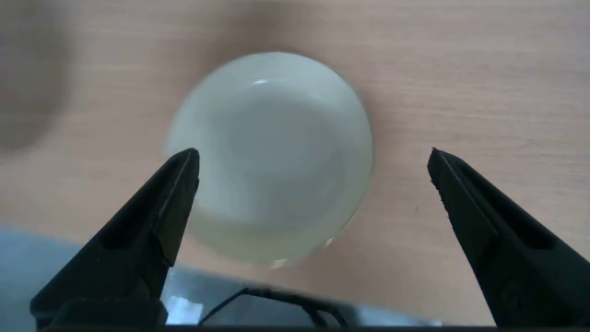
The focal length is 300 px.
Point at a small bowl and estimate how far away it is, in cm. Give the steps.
Location: (272, 152)
Endpoints: (247, 55), (300, 260)
Size in pixels = √((300 - 247)² + (260 - 55)²) = 212 px
Real size ≈ 15.4 cm
Distance from the camera = focal length × real size / size in pixels = 300 × 15.4 / 212 = 21.8 cm
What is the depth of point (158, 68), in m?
0.249
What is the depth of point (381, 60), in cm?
21.3
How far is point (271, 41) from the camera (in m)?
0.234
